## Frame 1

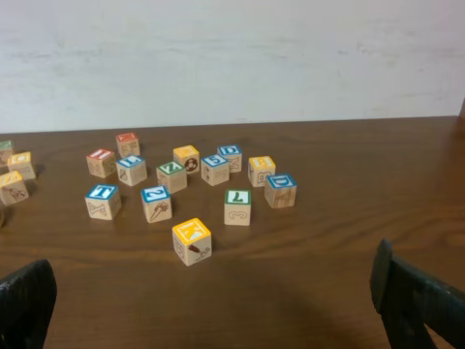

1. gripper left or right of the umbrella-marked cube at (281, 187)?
left
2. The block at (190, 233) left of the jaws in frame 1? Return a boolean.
true
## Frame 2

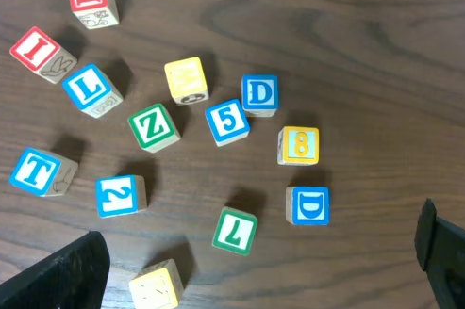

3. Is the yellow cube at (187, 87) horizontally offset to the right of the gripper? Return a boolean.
false
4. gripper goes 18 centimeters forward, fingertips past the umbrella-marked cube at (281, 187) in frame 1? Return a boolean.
false
